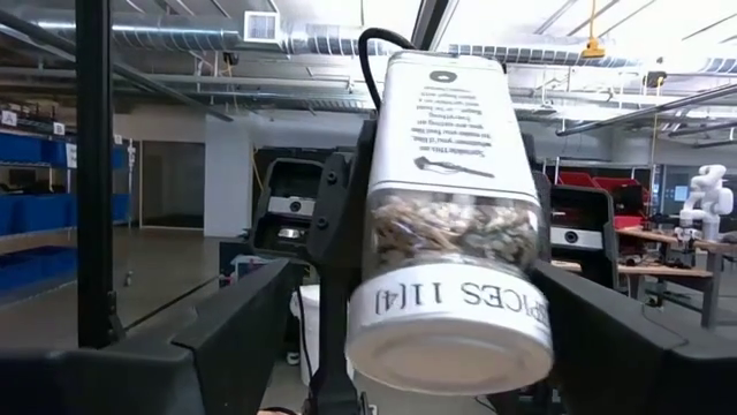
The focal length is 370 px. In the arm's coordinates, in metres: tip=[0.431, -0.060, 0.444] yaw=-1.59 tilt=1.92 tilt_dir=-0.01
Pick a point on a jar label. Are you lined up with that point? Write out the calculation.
Jar label: at (449, 137)
Where the gripper would land, going straight down: (405, 272)
Error right in the image: about 0.012 m
Error up in the image: about 0.003 m
Image right, in the arm's axes = (cos(yaw), sin(yaw)) = (cos(-1.59), sin(-1.59)) = (-0.019, -1.000)
Image up, in the arm's axes = (-sin(yaw), cos(yaw)) = (1.000, -0.019)
Move = error right * image right + error up * image up = 0.012 * (-0.019, -1.000) + 0.003 * (1.000, -0.019) = (0.003, -0.012) m
Goal = tip + move = (0.431, -0.060) + (0.003, -0.012) = (0.434, -0.072) m
Distance to move = sqrt(0.003^2 + (-0.012)^2) = 0.012 m
Lined up (within 0.02 m)? 0.012 < 0.02, so yes
